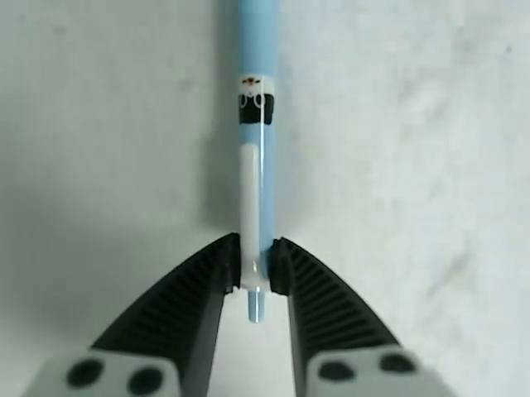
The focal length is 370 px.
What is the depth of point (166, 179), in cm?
14.0
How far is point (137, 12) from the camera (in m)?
0.13
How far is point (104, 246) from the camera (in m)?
0.15
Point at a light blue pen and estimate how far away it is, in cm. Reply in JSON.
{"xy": [258, 14], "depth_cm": 11.4}
